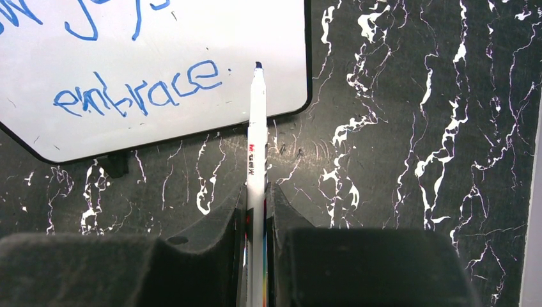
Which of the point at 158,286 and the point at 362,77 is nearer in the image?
the point at 158,286

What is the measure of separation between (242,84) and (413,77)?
0.739 feet

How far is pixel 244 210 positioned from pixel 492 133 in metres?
0.37

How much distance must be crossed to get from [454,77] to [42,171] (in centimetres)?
51.7

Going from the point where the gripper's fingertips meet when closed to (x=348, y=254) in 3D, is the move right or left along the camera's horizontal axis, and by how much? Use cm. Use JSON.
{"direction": "right", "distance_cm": 1.7}

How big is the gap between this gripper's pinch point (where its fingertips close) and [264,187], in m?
0.01

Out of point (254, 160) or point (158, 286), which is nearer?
point (158, 286)

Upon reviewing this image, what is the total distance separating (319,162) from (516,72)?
11.19 inches

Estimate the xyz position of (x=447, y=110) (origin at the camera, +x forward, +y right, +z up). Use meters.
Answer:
(0.345, 0.221, 0.058)

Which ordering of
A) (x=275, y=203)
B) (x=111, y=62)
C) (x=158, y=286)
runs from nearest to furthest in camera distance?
1. (x=158, y=286)
2. (x=275, y=203)
3. (x=111, y=62)

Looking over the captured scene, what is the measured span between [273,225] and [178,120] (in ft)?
0.75

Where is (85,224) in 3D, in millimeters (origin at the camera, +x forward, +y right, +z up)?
(317, -214, -78)

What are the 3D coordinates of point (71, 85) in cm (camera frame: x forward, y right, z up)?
(23.7, -17.3, 6.1)

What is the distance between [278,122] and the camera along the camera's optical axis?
1.106 ft

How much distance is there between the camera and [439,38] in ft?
1.17

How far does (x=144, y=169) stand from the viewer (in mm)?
325

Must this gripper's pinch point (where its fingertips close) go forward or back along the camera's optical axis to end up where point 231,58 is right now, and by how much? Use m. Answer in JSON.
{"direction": "forward", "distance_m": 0.097}

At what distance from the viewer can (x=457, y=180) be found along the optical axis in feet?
1.10

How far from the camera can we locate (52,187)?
320 mm

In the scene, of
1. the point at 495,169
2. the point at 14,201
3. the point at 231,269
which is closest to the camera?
the point at 231,269

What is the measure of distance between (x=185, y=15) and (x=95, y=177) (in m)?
0.22

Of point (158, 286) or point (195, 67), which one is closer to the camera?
point (158, 286)

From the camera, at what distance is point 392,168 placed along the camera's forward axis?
33.5 cm

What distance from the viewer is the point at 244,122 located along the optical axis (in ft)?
0.99

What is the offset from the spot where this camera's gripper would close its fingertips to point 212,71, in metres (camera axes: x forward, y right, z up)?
(0.104, -0.046, 0.095)

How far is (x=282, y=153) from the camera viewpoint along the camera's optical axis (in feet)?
1.09

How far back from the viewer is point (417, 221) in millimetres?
329
